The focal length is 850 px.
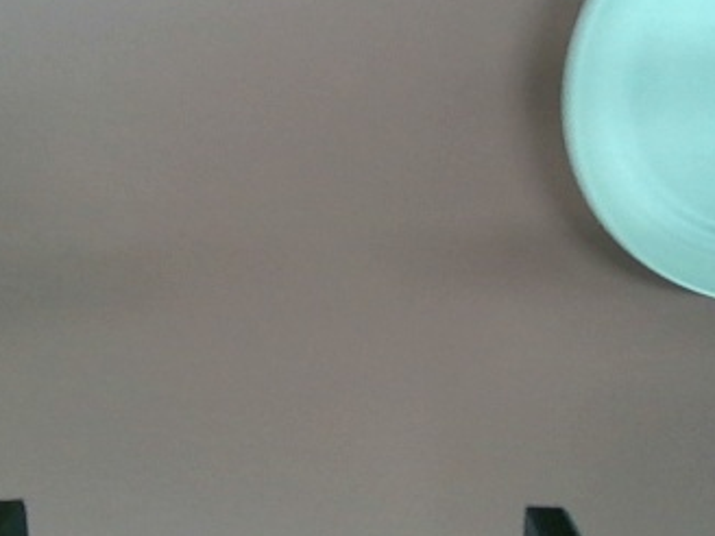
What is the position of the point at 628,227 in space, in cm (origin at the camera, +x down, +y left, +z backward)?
(-2.1, -13.9, -43.7)

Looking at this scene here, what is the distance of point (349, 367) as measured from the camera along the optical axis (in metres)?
0.501

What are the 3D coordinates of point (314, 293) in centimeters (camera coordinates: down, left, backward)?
(1.4, 2.5, -48.5)

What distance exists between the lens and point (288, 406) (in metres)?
0.513

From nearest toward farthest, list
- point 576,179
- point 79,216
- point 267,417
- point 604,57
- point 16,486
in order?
point 604,57
point 576,179
point 79,216
point 267,417
point 16,486

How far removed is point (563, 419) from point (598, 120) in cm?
18.1

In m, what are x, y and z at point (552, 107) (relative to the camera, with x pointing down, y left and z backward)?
(-0.083, -0.101, -0.436)

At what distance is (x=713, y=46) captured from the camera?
1.356ft

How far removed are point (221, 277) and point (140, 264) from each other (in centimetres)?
4.8

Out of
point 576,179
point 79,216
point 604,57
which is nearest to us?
point 604,57

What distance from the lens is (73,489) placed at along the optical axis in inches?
21.64

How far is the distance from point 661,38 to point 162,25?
25.4 cm

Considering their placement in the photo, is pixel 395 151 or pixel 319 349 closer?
pixel 395 151

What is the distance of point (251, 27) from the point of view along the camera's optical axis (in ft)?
1.415

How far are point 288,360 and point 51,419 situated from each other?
0.525 ft

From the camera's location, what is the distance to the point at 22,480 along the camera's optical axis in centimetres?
55.0

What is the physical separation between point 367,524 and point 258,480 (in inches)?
2.91

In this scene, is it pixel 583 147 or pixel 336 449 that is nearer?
pixel 583 147

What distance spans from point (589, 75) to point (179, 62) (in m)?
0.211

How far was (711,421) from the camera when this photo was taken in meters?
0.495

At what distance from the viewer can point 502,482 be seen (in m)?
0.522

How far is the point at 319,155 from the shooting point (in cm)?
45.5
